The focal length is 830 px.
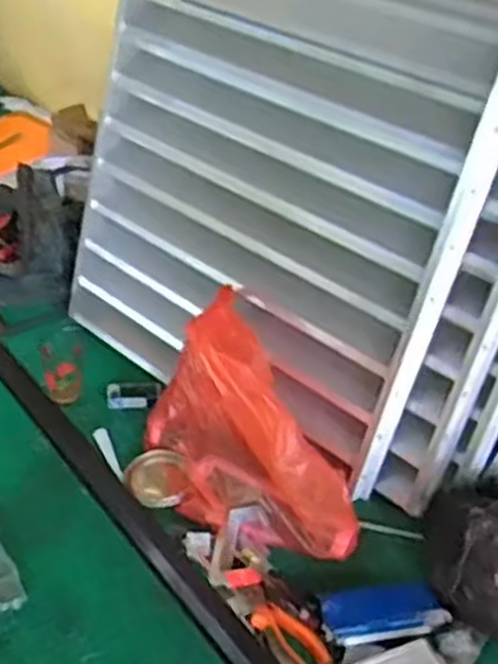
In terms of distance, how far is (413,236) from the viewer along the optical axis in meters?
1.000

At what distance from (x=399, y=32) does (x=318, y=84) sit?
5.31 inches

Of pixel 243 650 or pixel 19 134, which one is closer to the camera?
pixel 243 650

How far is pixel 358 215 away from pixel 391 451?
308 mm

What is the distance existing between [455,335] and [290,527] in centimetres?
30.8

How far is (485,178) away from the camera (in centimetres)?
95.0

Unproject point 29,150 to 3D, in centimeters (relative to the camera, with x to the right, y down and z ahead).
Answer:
(-54.5, -44.4, 204.3)

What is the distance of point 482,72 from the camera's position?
894mm

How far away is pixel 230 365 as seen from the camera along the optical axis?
91.2 centimetres

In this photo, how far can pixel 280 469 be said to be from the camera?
965mm

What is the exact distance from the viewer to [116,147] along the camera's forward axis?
130.0 centimetres

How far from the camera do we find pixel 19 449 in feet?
3.790

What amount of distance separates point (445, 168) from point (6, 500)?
690mm

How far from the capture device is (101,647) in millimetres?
916

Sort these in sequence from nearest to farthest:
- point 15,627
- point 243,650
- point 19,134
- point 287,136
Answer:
point 243,650 → point 15,627 → point 287,136 → point 19,134

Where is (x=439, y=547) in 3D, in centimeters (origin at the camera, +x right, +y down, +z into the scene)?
(23.6, 27.2, 104.8)

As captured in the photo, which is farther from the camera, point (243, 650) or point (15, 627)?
point (15, 627)

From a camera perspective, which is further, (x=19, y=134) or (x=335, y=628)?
(x=19, y=134)

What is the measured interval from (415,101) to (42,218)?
0.702 m

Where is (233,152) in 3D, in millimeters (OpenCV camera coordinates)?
(-25, -250, 1190)

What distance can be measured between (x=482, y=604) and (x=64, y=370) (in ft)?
2.100

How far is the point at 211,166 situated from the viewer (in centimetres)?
121.5

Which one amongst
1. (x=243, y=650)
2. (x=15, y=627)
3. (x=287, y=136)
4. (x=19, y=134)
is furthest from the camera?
(x=19, y=134)
